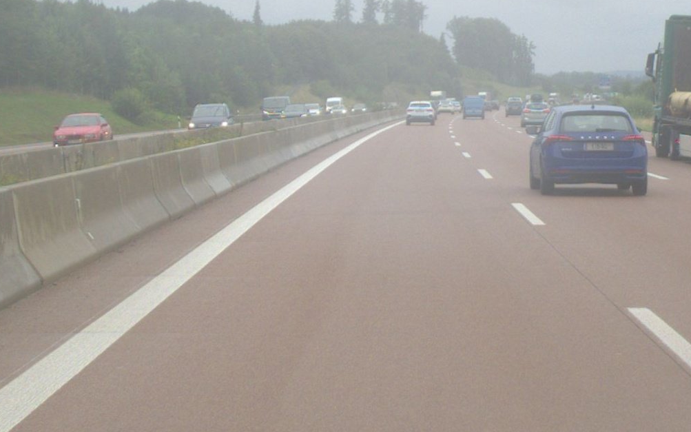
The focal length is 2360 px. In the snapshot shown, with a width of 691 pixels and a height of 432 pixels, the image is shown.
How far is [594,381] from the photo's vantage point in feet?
42.8

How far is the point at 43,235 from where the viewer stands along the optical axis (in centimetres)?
1920

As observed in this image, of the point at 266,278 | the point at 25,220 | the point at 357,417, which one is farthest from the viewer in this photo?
the point at 266,278

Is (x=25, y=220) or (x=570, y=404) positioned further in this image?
(x=25, y=220)

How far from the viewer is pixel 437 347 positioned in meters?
14.7

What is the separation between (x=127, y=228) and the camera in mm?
23826

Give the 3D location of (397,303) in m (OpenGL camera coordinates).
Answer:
(0.39, -0.66, -17.92)

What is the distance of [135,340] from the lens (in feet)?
49.4

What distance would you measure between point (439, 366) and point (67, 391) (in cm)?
236

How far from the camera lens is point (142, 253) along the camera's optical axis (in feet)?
77.0

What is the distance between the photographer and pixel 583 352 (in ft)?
47.1

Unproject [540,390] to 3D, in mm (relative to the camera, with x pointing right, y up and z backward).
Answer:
(1038, -922, -12577)

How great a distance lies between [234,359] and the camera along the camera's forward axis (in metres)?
14.0

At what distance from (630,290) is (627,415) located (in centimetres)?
772

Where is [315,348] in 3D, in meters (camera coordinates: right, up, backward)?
(-0.18, -0.82, -14.69)

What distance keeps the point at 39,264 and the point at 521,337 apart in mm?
4854

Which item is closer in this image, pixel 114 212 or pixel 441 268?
pixel 441 268

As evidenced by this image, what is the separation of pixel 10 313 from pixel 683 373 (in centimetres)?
552

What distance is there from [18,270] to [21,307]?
951mm

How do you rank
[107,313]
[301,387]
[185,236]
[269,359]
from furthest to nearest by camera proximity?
[185,236], [107,313], [269,359], [301,387]

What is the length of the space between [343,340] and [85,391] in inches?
113

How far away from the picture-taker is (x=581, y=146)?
36.3 m

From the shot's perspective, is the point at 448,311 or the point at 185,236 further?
the point at 185,236
